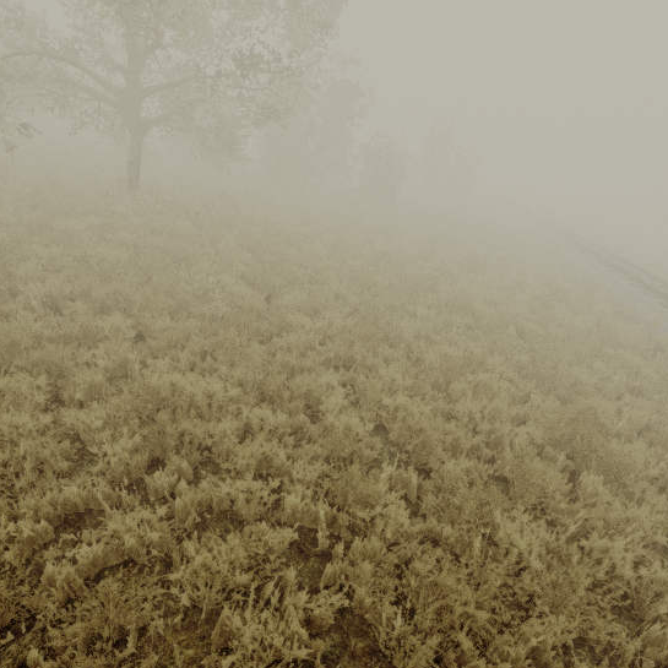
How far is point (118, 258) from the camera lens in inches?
330

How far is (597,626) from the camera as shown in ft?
10.6

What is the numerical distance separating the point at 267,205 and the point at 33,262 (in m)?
10.6

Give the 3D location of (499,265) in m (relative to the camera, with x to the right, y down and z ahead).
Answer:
(6.58, -2.69, 15.41)

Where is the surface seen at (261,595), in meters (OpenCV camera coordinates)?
(-0.58, 2.12, 3.10)

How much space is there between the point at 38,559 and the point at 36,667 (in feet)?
2.72

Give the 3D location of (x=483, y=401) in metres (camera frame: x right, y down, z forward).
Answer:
(2.18, 0.99, 5.57)

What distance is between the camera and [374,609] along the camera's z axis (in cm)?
312

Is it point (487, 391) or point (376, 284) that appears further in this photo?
point (376, 284)

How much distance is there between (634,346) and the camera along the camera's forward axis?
9.54 meters

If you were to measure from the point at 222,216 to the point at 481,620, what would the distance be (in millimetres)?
13217

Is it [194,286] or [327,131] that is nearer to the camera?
[194,286]

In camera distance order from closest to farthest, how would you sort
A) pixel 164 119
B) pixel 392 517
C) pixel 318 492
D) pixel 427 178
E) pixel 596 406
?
pixel 392 517
pixel 318 492
pixel 596 406
pixel 164 119
pixel 427 178

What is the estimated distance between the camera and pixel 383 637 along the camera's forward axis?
285 cm

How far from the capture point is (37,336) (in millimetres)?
5825

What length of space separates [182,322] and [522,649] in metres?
6.17

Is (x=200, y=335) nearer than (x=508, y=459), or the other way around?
(x=508, y=459)

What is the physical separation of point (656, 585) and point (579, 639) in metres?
0.96

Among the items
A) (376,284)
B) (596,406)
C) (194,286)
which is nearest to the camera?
(596,406)

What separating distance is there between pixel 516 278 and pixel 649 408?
314 inches

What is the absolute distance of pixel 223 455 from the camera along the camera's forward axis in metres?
4.40
